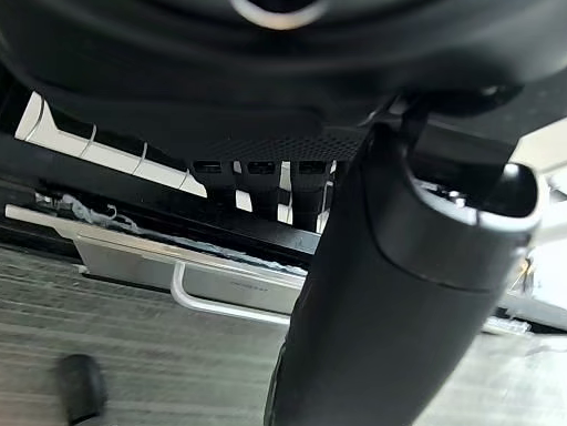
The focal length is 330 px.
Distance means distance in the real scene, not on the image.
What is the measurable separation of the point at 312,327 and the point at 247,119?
2.05 inches

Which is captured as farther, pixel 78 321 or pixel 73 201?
pixel 78 321

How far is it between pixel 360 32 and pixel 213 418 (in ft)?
2.64

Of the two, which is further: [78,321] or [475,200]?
[78,321]

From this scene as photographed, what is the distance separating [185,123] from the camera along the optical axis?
0.212 feet

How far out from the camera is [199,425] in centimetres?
68.3

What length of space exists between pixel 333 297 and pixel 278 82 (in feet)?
0.16

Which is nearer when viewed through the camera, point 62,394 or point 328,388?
point 328,388

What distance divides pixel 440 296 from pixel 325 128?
0.134ft

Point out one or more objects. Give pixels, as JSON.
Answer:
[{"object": "silver handle", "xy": [232, 310]}]

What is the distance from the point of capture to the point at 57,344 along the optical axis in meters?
0.61

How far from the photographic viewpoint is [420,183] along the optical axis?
0.197 feet

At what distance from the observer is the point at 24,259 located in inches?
23.65

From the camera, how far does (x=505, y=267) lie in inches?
2.47

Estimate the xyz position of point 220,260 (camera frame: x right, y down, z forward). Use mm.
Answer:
(-31, 24, 168)

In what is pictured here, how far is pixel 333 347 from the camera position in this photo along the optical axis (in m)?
0.08

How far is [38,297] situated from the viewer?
0.62 metres

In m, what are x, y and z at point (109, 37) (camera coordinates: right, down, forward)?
(-0.026, -0.026, 0.052)
